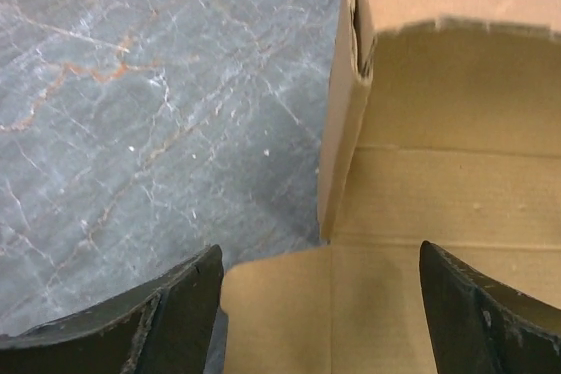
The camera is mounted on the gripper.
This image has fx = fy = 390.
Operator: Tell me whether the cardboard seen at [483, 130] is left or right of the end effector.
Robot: For the cardboard, it's right.
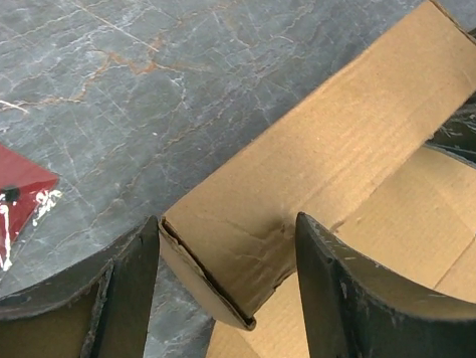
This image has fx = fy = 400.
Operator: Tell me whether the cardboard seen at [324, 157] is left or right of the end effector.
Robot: For the cardboard seen at [324, 157], it's right.
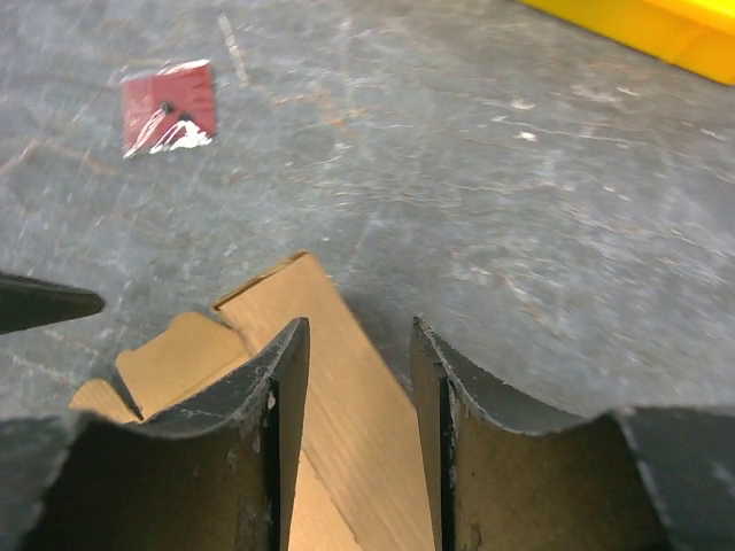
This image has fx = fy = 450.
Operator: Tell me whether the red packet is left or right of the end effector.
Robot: For the red packet, it's left.
